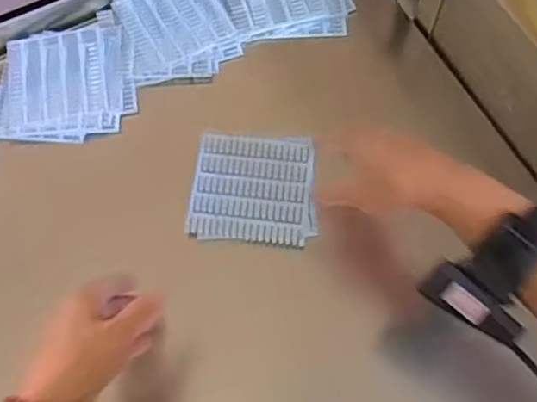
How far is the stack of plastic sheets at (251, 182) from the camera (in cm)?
58.8
